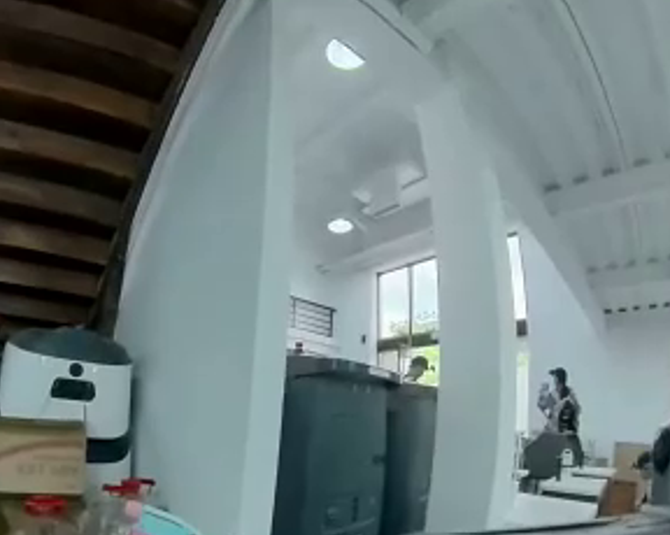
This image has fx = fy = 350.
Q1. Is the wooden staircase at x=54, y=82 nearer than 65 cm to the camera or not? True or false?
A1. False.

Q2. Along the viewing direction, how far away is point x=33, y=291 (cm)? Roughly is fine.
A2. ~169 cm.

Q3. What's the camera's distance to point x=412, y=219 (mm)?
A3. ~7521 mm.

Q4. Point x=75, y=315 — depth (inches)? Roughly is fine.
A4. ~74 in.

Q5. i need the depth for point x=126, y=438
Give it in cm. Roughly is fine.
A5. ~106 cm.

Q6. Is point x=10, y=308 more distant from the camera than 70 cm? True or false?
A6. True.

